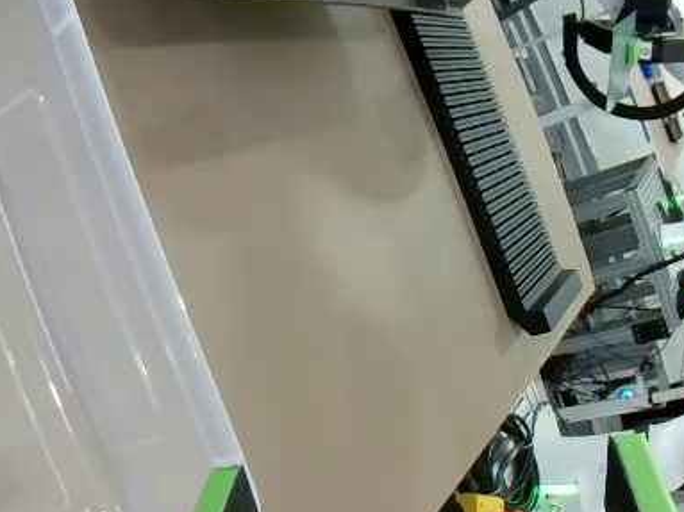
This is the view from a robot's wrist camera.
**Estimate depth: the surface at <95, 197>. (Unit: cm) Leave out the unit.**
29.4

**Estimate depth: the surface at <438, 379>. (Unit: cm) Leave out the unit.**
63.5

**Estimate depth: the surface at <159, 254>. (Unit: cm) Leave out the unit.**
28.9

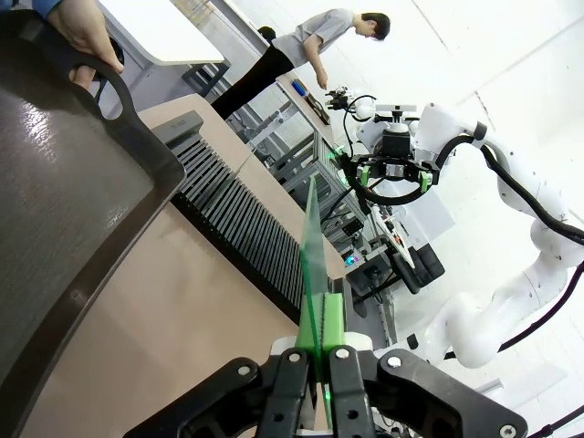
**Estimate depth: the surface at <26, 301>. (Unit: cm) Leave out the unit.**
16.2

**Estimate depth: the surface at <530, 57>. (Unit: cm) Leave out the unit.**
287.6

**Estimate depth: the surface at <559, 342>. (Unit: cm) Leave out the unit.**
210.2

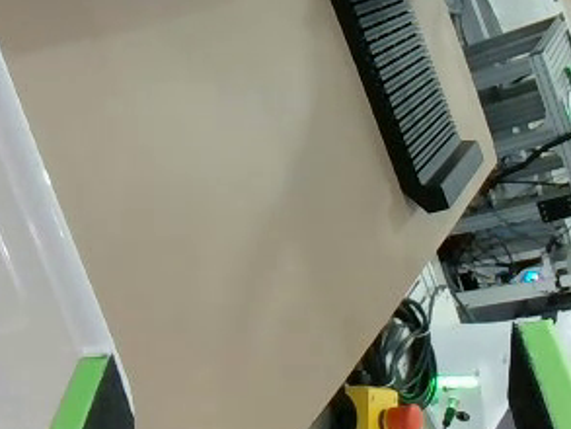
**Estimate depth: the surface at <451, 131>. (Unit: cm) Leave out the unit.**
90.8

**Estimate depth: the surface at <365, 100>. (Unit: cm) Leave out the unit.**
77.9

**Estimate depth: the surface at <503, 82>. (Unit: cm) Leave out the unit.**
243.4

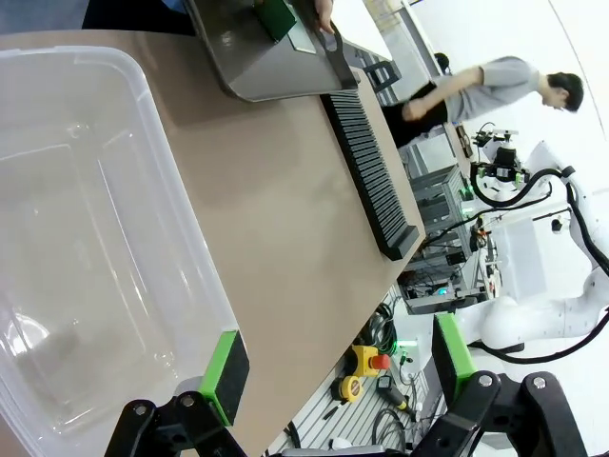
**Estimate depth: the surface at <156, 209>. (Unit: cm) Leave out the unit.**
29.8

**Estimate depth: the surface at <309, 361>. (Unit: cm) Leave out the unit.**
51.5

**Estimate depth: the surface at <390, 301>. (Unit: cm) Leave out the unit.**
104.1

